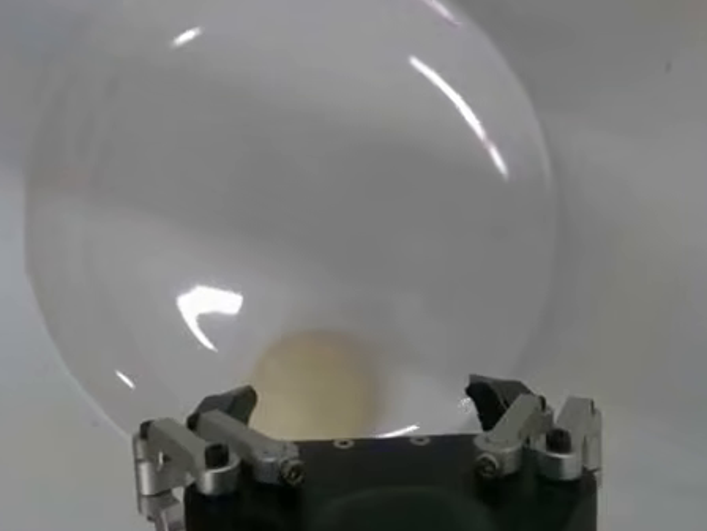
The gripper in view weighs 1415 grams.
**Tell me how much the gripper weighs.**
The gripper weighs 1415 grams.

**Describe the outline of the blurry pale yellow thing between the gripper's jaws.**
round

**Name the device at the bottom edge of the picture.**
a robot gripper

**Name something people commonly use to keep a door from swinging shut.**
a doorstop

**At what distance from the camera does the point at [319, 380] appear?**
32.0 cm.

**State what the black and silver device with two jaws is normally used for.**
gripping and picking up objects

**Could you tell me how far apart the point at [319, 380] and the plate at [286, 177] really are?**
12.6 cm.

**How far does the camera sit from the plate at [286, 177]?**
32.0 cm.

